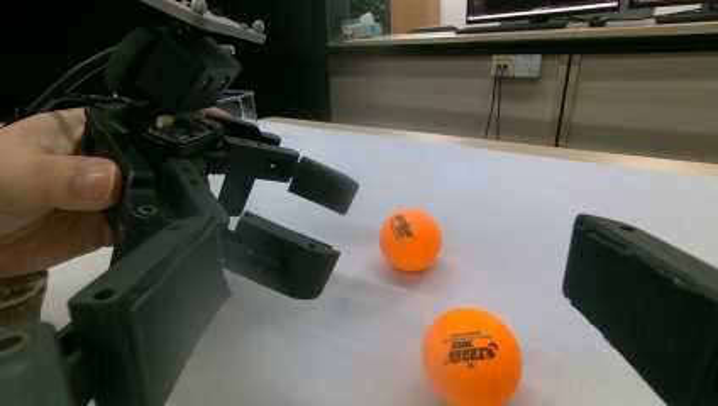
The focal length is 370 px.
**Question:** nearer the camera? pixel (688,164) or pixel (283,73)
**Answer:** Pixel (688,164)

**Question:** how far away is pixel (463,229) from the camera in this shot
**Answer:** About 285 millimeters

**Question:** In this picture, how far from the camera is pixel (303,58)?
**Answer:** About 1291 millimeters

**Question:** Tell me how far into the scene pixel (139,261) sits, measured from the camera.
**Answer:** About 66 millimeters

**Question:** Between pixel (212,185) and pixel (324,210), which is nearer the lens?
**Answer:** Pixel (324,210)

